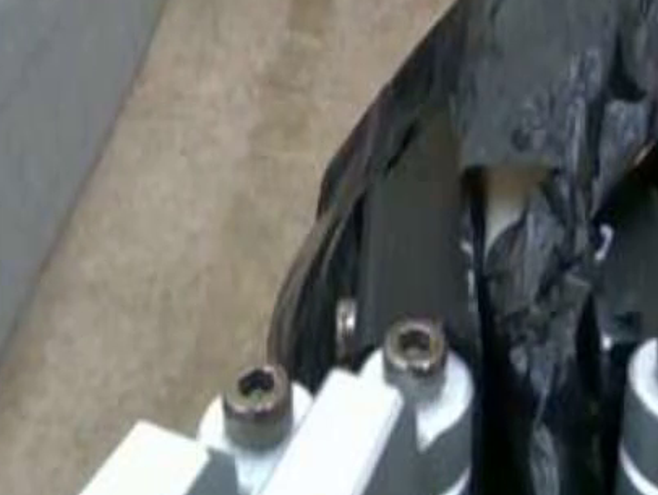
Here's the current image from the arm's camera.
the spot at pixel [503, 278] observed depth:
10.1 centimeters
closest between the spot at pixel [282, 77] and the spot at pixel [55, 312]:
The spot at pixel [55, 312]
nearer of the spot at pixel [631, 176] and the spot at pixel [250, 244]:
The spot at pixel [631, 176]
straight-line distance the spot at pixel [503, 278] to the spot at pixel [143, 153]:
61.6 centimeters
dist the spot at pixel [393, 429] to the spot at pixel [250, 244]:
55.9 centimeters
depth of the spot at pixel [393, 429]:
8.3 centimeters
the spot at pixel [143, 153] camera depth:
68.8 centimeters
